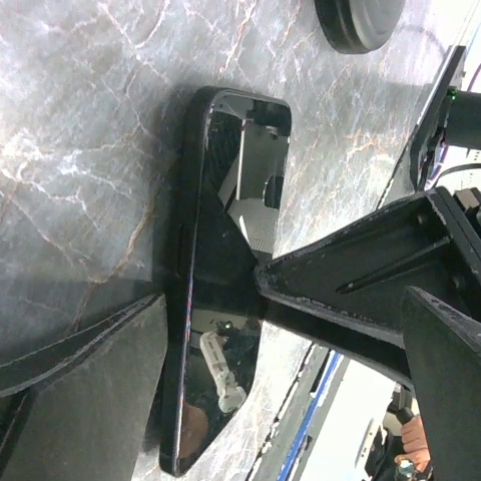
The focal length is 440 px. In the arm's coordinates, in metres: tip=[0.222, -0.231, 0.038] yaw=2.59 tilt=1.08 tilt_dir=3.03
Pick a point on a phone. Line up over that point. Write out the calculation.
Phone: pixel (237, 127)
Spot straight below the gripper: (217, 274)
Offset right in the image ≈ 0.017 m
Offset up in the image ≈ 0.050 m
Image right, in the arm's axes = (cos(yaw), sin(yaw)) = (cos(2.59), sin(2.59)) = (-0.852, 0.524)
Image up, in the arm's axes = (-sin(yaw), cos(yaw)) = (-0.524, -0.852)
Move = offset right * image right + offset up * image up = 0.017 * (-0.852, 0.524) + 0.050 * (-0.524, -0.852) = (-0.041, -0.034) m
New position = tip + move = (0.222, -0.231) + (-0.041, -0.034) = (0.181, -0.265) m
Length of the move = sqrt((-0.041)^2 + (-0.034)^2) = 0.053 m
Lined up already (within 0.02 m)? 0.053 >= 0.02, so no
